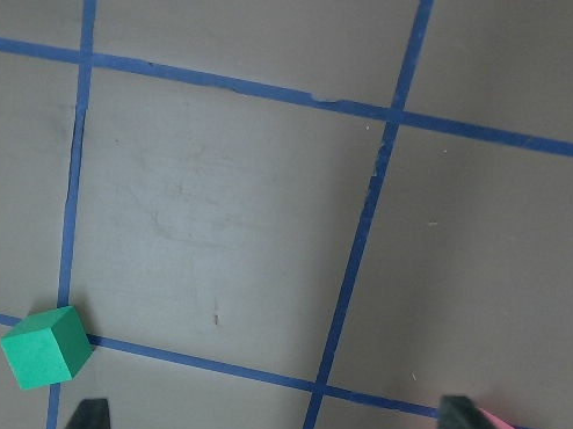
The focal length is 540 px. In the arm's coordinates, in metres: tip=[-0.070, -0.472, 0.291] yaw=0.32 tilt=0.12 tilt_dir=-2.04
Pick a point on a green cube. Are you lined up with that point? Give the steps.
Green cube: at (46, 348)
Going straight down, the gripper lands at: (287, 218)
Offset right in the picture ≈ -0.194 m
Offset up in the picture ≈ -0.099 m
Picture right, in the arm's axes = (cos(yaw), sin(yaw)) = (cos(0.32), sin(0.32)) = (0.949, 0.315)
Picture up, in the arm's axes = (-sin(yaw), cos(yaw)) = (-0.315, 0.949)
Move = offset right × picture right + offset up × picture up = -0.194 × (0.949, 0.315) + (-0.099) × (-0.315, 0.949) = (-0.153, -0.155) m
Goal = tip + move = (-0.070, -0.472) + (-0.153, -0.155) = (-0.223, -0.627) m
Length of the move = √((-0.153)² + (-0.155)²) = 0.218 m
Lined up (within 0.02 m)? 0.218 ≥ 0.02, so no
